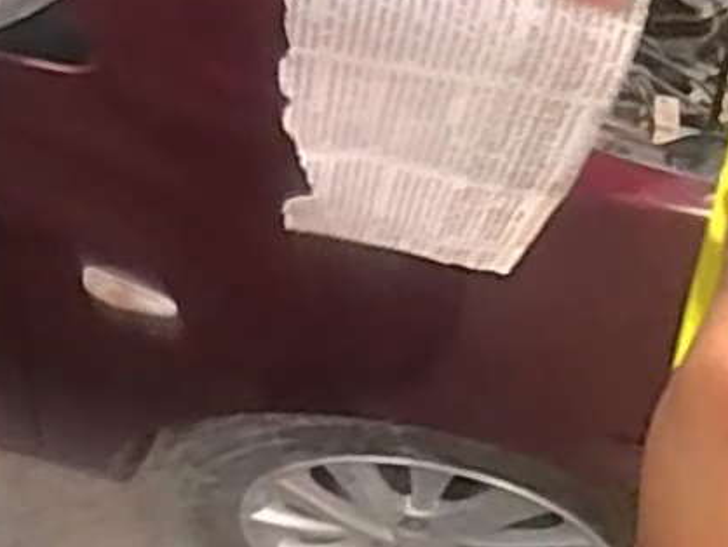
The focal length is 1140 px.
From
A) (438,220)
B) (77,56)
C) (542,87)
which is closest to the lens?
(542,87)

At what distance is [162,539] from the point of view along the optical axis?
160.6 centimetres

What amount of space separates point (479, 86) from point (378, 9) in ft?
0.146

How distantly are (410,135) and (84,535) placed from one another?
135.9cm

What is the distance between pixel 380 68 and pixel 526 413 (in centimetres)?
81.7

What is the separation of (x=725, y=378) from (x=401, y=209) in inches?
8.71

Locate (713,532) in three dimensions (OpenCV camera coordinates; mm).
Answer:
(68, 49, 225)

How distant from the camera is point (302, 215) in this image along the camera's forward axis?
462 mm

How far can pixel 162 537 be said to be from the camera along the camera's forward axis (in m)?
1.607

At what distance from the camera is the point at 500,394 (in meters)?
1.133

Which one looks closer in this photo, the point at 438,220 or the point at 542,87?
the point at 542,87

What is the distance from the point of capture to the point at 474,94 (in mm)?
349

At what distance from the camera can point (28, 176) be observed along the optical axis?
1174mm

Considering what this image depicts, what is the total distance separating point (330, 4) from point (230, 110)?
33.33 inches

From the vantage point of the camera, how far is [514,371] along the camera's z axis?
3.702 feet

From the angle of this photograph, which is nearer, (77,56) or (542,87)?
(542,87)

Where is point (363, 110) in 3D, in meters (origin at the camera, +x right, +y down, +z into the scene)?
(0.000, -0.053, 0.367)

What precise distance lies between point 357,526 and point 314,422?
23.5 centimetres

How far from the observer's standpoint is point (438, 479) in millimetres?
1155

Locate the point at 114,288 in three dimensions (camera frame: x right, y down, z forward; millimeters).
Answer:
(-208, 10, 984)

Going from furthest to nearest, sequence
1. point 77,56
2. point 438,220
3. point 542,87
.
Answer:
1. point 77,56
2. point 438,220
3. point 542,87

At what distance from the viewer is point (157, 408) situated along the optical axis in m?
1.223
